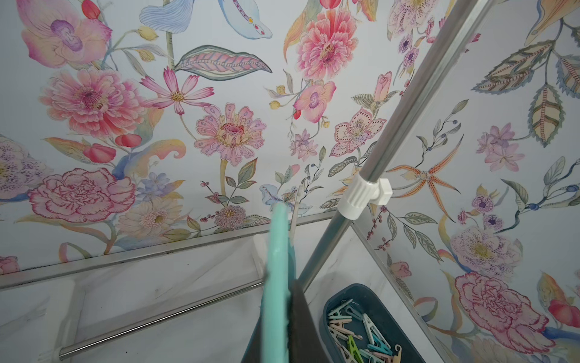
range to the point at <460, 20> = 12.7 cm
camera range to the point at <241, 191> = 55.4 cm
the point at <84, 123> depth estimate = 31.9 cm
